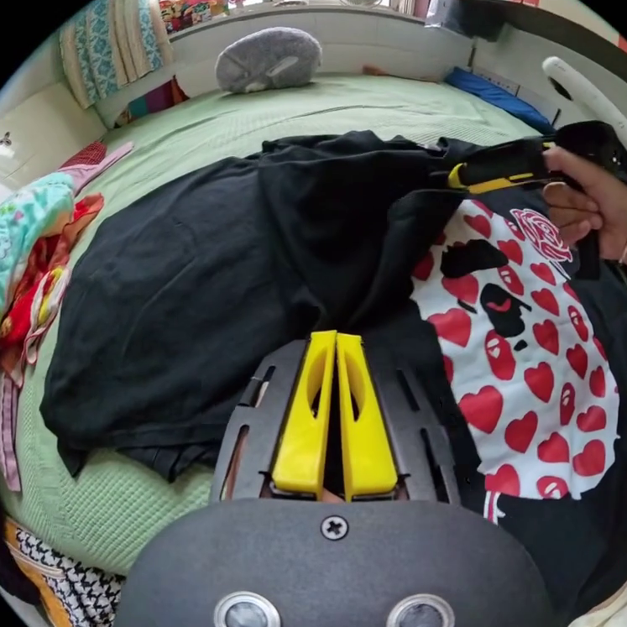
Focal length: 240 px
Operator: Out of the spot at pixel (x=169, y=351) and the spot at pixel (x=266, y=535), which is closer in?
A. the spot at pixel (x=169, y=351) B. the spot at pixel (x=266, y=535)
Robot: B.
Operator: Out of the spot at pixel (x=239, y=379) and the spot at pixel (x=243, y=209), which is closer in?
A. the spot at pixel (x=239, y=379) B. the spot at pixel (x=243, y=209)
Robot: A.
Operator: How far is the spot at pixel (x=266, y=535) located from the spot at pixel (x=379, y=233)?
A. 269 millimeters B. 180 millimeters C. 401 millimeters D. 121 millimeters
Robot: A.
Operator: How far are the spot at pixel (x=243, y=209) and the spot at pixel (x=185, y=234) from each other?
A. 77 millimeters B. 145 millimeters
Robot: A.
Operator: Estimate, in the real 3D scene, the distance from the spot at pixel (x=169, y=351) to the spot at pixel (x=259, y=248).
A. 133 millimeters B. 249 millimeters C. 71 millimeters D. 38 millimeters
Robot: A.
